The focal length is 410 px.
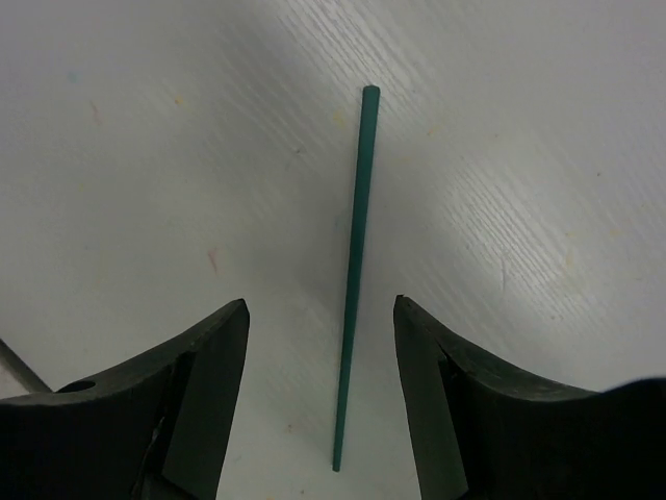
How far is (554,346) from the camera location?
0.600 ft

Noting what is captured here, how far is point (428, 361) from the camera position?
0.313 ft

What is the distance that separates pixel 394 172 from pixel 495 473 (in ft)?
0.416

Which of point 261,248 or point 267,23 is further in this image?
point 261,248

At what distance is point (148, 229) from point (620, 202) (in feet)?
0.662

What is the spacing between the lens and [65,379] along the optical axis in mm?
212

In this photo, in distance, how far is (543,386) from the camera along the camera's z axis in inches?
2.75

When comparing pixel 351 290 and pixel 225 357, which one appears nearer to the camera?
pixel 225 357

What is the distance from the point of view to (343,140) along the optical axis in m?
0.168

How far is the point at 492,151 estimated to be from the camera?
0.164m

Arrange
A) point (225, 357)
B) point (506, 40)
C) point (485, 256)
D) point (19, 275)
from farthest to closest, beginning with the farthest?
point (19, 275)
point (485, 256)
point (506, 40)
point (225, 357)

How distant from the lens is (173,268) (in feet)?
0.623

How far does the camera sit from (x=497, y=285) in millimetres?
178

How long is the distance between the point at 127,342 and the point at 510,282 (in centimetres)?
18.3

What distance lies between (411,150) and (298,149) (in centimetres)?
4.7

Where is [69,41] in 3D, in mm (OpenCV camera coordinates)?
(-110, -87, 168)

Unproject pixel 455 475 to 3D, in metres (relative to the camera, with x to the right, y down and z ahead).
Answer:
(0.022, 0.041, 0.075)
